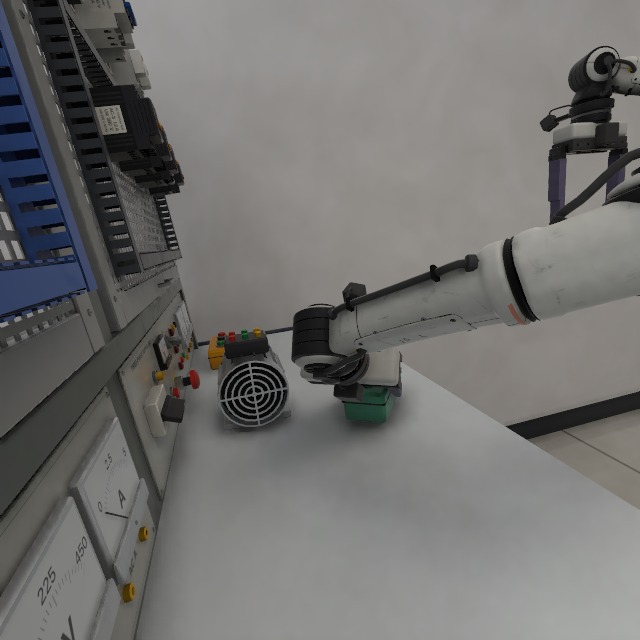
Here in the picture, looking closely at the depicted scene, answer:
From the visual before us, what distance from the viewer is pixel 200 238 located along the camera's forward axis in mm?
1257

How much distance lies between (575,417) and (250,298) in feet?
5.711

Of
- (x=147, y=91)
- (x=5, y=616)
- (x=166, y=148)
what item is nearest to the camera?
(x=5, y=616)

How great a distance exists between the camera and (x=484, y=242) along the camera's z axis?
1.541 m

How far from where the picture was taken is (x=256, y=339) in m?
0.592

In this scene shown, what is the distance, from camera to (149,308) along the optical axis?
1.816 ft

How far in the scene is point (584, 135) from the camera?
674 millimetres

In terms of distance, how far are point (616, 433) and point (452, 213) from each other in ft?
4.512

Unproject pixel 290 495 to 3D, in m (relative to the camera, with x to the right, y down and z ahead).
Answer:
(-0.035, 0.205, 0.427)

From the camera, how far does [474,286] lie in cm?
25.6

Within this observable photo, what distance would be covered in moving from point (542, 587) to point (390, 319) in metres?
0.246

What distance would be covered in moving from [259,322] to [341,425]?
0.851 m

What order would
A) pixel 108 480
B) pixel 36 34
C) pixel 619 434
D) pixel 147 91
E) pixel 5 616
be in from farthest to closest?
pixel 619 434 > pixel 147 91 > pixel 36 34 > pixel 108 480 > pixel 5 616

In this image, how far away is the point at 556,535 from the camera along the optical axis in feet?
1.106

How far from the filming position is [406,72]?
1323mm

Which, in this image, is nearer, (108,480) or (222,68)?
(108,480)

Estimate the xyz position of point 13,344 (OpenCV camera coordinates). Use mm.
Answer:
(-165, 13, 196)

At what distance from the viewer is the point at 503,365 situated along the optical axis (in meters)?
1.692

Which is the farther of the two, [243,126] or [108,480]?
[243,126]

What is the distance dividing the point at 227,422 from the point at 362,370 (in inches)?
10.91

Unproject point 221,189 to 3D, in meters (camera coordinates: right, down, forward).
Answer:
(-0.336, -0.445, 1.244)

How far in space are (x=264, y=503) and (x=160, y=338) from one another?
31.5 centimetres

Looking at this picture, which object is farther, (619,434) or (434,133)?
(619,434)
